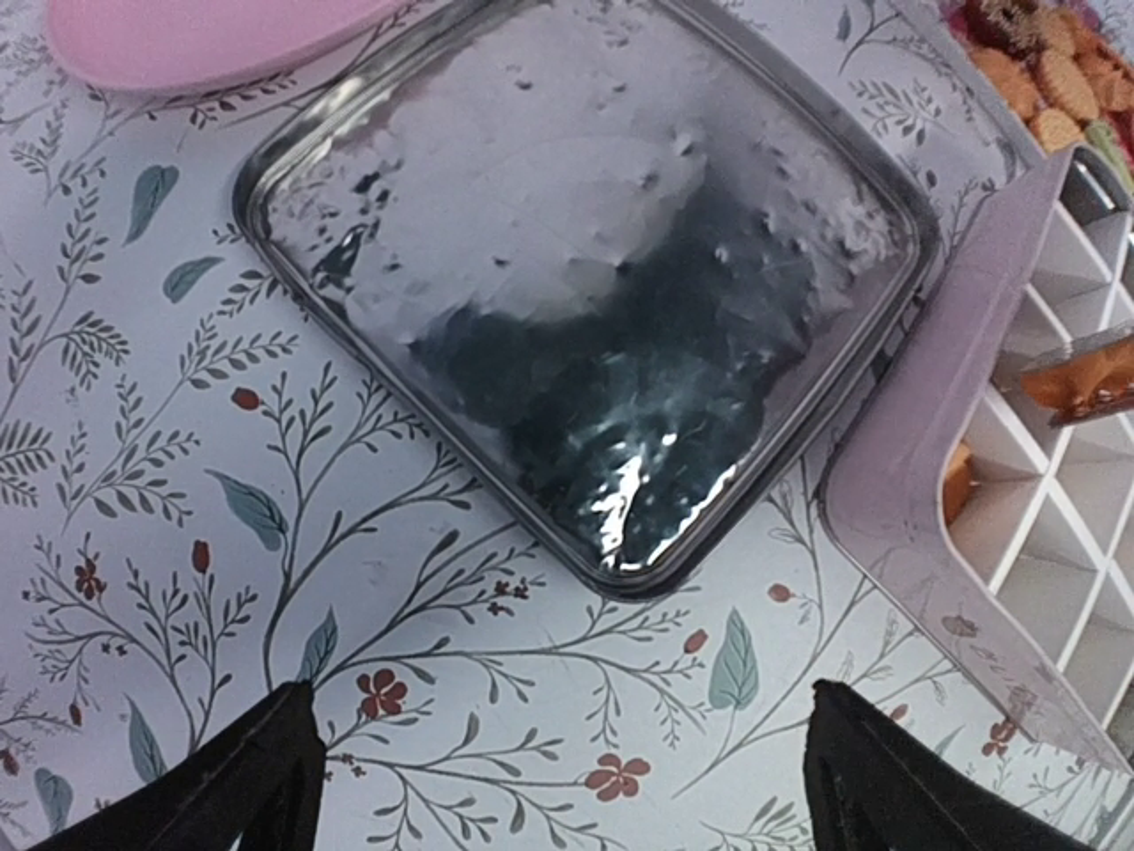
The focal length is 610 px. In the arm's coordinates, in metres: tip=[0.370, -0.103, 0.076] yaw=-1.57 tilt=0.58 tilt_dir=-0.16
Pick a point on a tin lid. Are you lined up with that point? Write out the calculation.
Tin lid: at (596, 229)
Spot straight below the gripper: (536, 630)
Offset right in the image ~ 0.017 m
Offset up in the image ~ 0.120 m
Image right, in the arm's axes = (cos(yaw), sin(yaw)) = (cos(-1.57), sin(-1.57)) = (0.001, -1.000)
Image up, in the arm's axes = (-sin(yaw), cos(yaw)) = (1.000, 0.001)
Move = offset right * image right + offset up * image up = 0.017 * (0.001, -1.000) + 0.120 * (1.000, 0.001) = (0.120, -0.017) m
Goal = tip + move = (0.370, -0.103) + (0.120, -0.017) = (0.490, -0.120) m
Length of the move = sqrt(0.120**2 + (-0.017)**2) = 0.121 m
Lined up (within 0.02 m)? 0.121 >= 0.02, so no
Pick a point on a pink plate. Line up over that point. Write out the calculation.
Pink plate: at (132, 45)
Spot straight below the gripper: (536, 630)
Offset right in the image ~ -0.165 m
Offset up in the image ~ 0.206 m
Image right, in the arm's axes = (cos(yaw), sin(yaw)) = (cos(-1.57), sin(-1.57)) = (0.001, -1.000)
Image up, in the arm's axes = (-sin(yaw), cos(yaw)) = (1.000, 0.001)
Move = offset right * image right + offset up * image up = -0.165 * (0.001, -1.000) + 0.206 * (1.000, 0.001) = (0.206, 0.165) m
Goal = tip + move = (0.370, -0.103) + (0.206, 0.165) = (0.576, 0.062) m
Length of the move = sqrt(0.206**2 + 0.165**2) = 0.264 m
Already lined up (within 0.02 m)? 0.264 >= 0.02, so no
